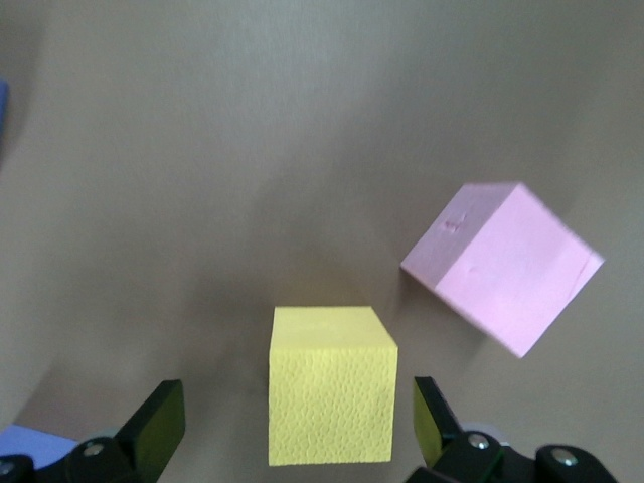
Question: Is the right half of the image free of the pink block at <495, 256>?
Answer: No.

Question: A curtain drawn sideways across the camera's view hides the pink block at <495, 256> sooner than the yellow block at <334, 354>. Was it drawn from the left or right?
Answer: Right.

